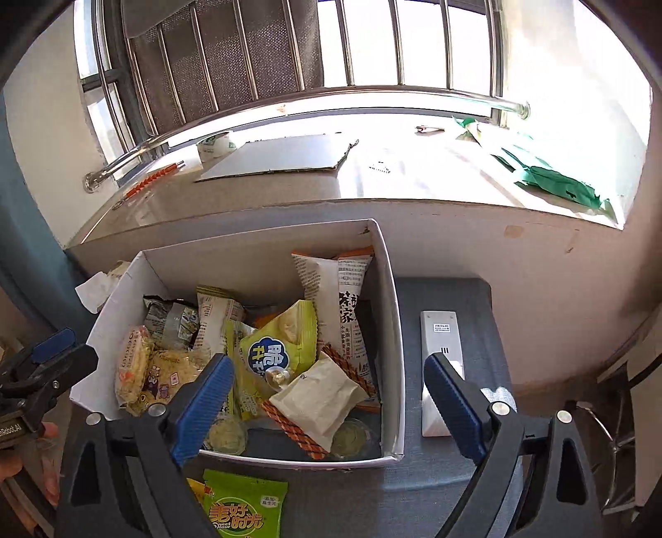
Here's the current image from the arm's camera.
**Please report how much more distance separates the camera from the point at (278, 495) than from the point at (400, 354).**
Estimated 27 millimeters.

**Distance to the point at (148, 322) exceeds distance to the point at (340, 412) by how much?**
My estimate is 59 millimeters.

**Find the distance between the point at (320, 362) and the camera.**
Its depth is about 199 millimeters.

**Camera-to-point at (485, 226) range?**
Estimated at 262 millimeters.

